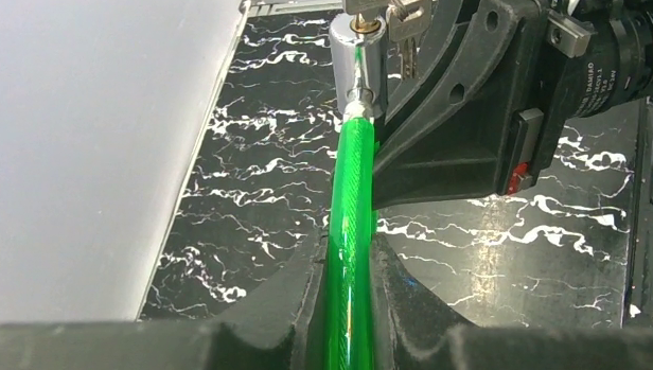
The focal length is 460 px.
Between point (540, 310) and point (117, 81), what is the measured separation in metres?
0.701

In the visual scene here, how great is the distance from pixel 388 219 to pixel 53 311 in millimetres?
497

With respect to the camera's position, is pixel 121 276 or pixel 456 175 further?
pixel 121 276

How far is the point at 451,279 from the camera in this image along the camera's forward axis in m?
0.578

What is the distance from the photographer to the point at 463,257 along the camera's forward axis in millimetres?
581

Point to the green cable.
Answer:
[349, 216]

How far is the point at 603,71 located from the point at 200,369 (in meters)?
0.225

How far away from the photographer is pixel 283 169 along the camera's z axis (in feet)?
2.516

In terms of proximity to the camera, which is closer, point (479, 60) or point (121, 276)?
point (479, 60)

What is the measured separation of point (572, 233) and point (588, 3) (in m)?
0.402

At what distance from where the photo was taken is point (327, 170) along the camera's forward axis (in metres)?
0.725

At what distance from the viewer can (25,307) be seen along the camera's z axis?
65.9cm

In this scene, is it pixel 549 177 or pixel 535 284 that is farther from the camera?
pixel 549 177

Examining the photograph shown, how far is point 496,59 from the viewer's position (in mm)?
179

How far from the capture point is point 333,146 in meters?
0.737

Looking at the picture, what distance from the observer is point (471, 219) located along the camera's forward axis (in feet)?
1.947

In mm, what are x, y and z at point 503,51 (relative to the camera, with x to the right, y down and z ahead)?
(70, -53, 176)

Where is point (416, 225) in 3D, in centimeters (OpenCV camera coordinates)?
(12.4, 5.6, 62.6)
